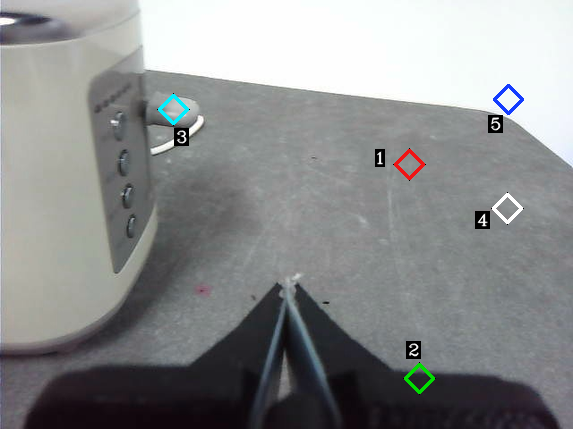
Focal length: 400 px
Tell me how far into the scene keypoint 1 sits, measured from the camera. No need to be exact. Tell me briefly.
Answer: Keypoint 1 sits 51 cm from the camera.
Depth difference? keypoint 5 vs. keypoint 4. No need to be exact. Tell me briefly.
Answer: Keypoint 5 is farther from the camera than keypoint 4 by 29 cm.
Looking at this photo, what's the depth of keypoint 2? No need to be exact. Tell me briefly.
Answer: Along the camera's viewing axis, keypoint 2 is 6 cm out.
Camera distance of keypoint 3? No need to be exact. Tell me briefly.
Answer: The camera is separated from keypoint 3 by 24 cm.
